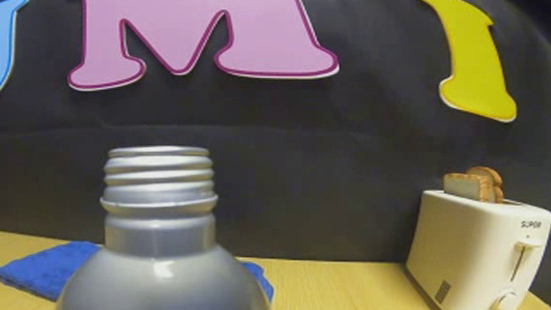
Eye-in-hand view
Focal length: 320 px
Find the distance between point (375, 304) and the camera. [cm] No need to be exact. 32
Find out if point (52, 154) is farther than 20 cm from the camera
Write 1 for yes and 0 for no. 1
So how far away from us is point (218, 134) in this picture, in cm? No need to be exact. 39
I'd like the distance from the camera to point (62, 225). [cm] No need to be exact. 40
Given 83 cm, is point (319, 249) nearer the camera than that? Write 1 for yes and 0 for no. 1
